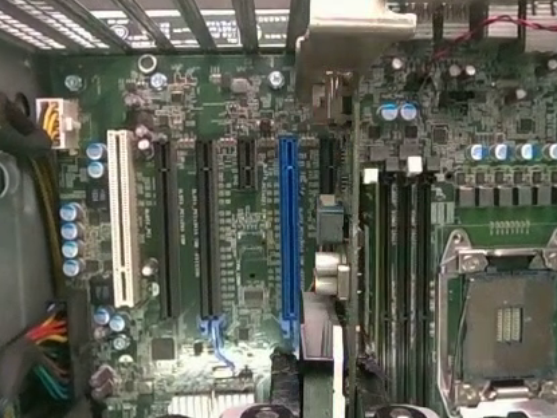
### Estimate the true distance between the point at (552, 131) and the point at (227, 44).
~172 millimeters

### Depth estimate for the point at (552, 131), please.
~269 millimeters

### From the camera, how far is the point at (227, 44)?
~249 millimeters

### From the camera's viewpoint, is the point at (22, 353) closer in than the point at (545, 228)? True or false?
true

